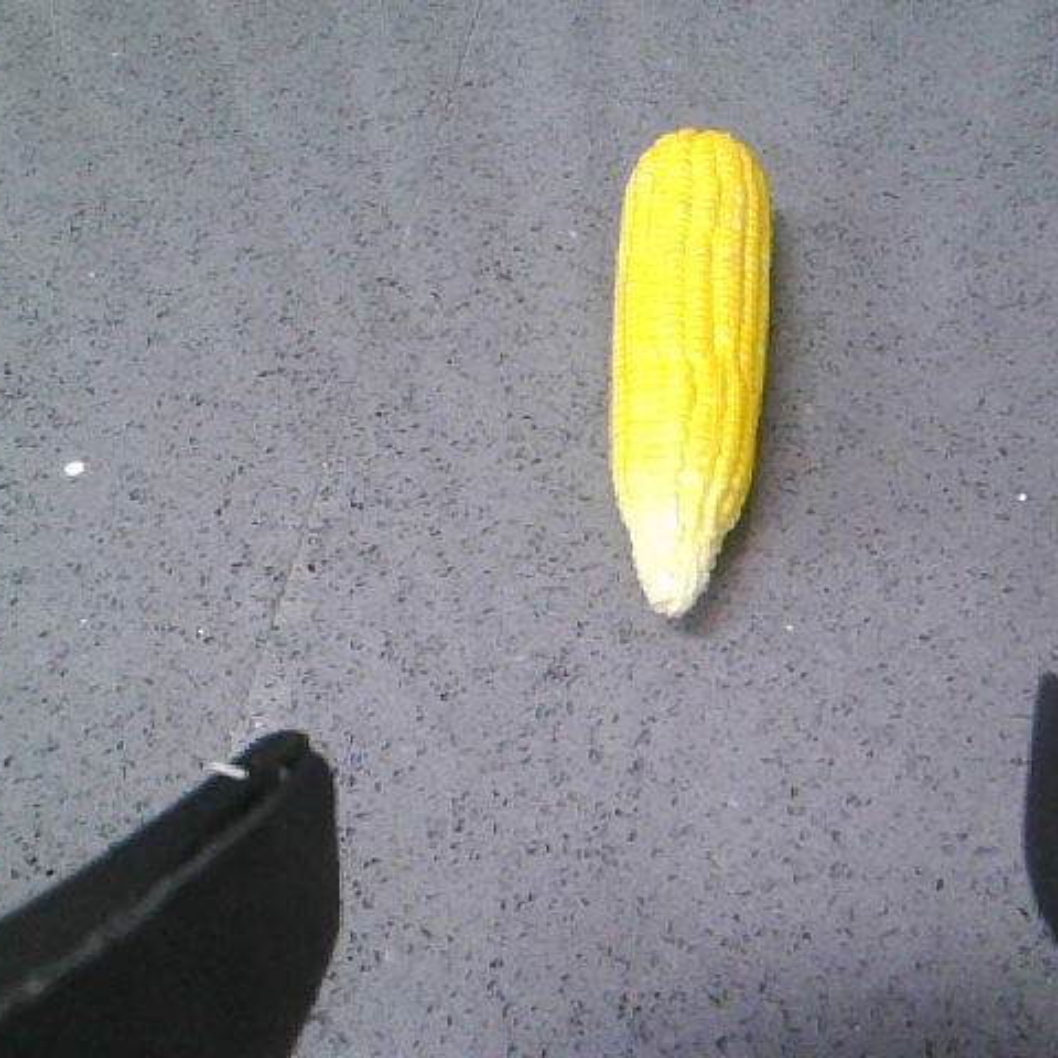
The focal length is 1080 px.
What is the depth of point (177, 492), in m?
0.343
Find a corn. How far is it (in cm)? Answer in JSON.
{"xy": [697, 225], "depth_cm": 34.6}
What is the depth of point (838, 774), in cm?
28.7
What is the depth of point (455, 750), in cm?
29.2
